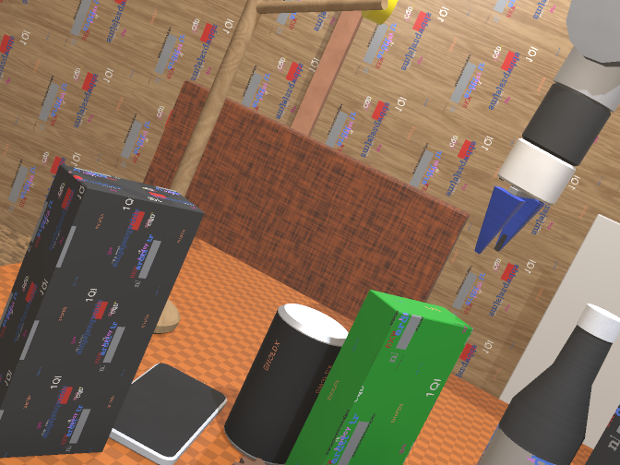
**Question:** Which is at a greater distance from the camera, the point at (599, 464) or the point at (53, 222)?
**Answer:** The point at (599, 464), by depth.

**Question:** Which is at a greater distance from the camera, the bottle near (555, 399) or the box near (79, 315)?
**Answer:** The bottle, by depth.

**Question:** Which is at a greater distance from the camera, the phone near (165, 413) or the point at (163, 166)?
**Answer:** The point at (163, 166), by depth.

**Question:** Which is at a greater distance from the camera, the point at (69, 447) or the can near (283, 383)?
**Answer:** The can near (283, 383), by depth.

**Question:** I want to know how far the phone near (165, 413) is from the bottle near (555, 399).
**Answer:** That's roughly 30.4 cm.

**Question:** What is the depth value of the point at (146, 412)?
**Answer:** It's about 64.9 cm away.

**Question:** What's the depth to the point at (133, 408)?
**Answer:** Estimated at 64.7 cm.

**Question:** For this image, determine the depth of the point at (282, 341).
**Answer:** The camera is 65.4 cm from the point at (282, 341).

